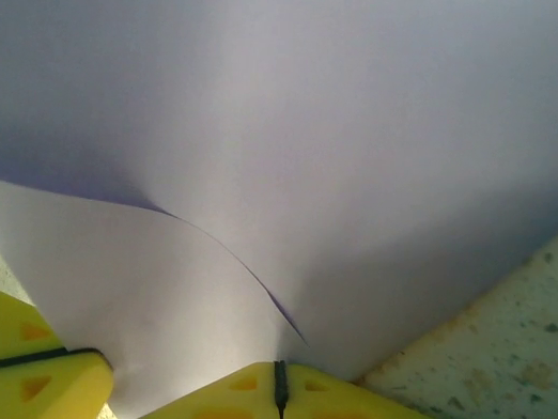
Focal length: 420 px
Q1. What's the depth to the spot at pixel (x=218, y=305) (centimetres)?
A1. 9.6 centimetres

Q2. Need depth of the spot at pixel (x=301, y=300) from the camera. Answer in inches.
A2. 3.3 inches

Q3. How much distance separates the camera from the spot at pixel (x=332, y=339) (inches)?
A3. 3.2 inches

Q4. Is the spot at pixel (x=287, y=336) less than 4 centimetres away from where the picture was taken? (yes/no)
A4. no

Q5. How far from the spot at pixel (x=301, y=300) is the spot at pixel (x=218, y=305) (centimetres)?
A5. 2.3 centimetres

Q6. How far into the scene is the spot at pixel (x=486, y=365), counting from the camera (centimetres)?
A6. 6.1 centimetres

